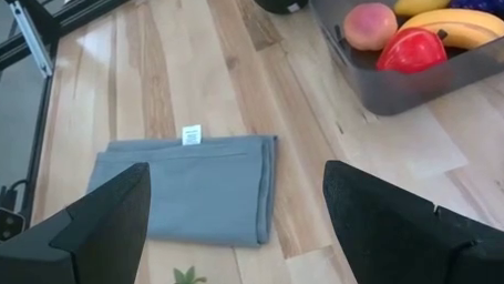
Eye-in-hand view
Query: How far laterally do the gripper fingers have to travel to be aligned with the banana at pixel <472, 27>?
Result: right by 235 millimeters
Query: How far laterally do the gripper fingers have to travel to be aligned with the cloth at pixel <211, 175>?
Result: left by 4 millimeters
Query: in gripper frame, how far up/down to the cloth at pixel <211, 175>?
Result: down by 144 millimeters
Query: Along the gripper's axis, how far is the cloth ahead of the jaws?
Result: 245 millimeters
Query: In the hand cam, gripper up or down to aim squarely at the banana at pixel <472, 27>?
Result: up
